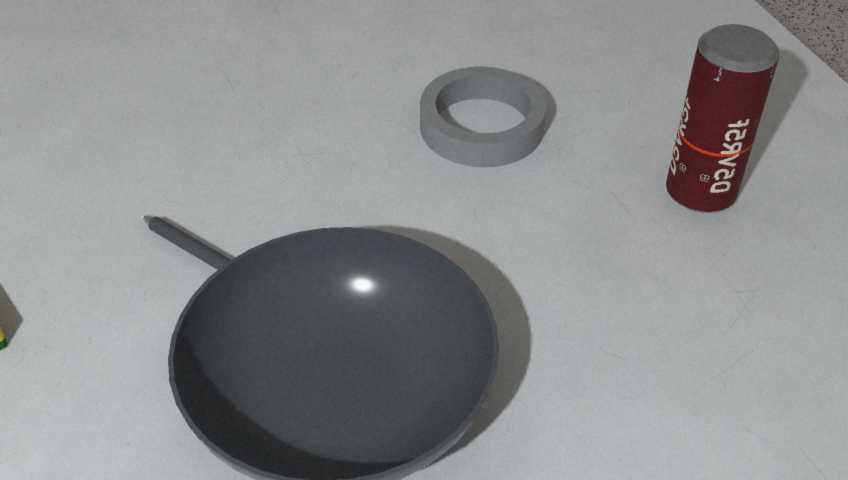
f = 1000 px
how far apart the pen at 186,242 and the can at 721,116
[a] 15 inches
[b] 31 inches
[c] 21 inches
[a] 15 inches
depth from camera for the bowl at 333,357
[a] 25 inches
[b] 46 inches
[a] 25 inches
Report the depth value at the can at 721,116.
[a] 18 inches
[b] 27 inches
[c] 12 inches
[b] 27 inches
Depth estimate for the pen at 186,242, please.
[a] 17 inches
[b] 28 inches
[b] 28 inches
How far off is the bowl at 333,357 from the surface at 745,158?
[a] 13 inches
[b] 34 inches
[c] 21 inches
[a] 13 inches
Which is the far one, the surface at 745,158 or the surface at 772,97?
[a] the surface at 745,158
[b] the surface at 772,97
[b] the surface at 772,97
Distance of the surface at 303,359 from the lens?
[a] 15 inches
[b] 25 inches
[b] 25 inches
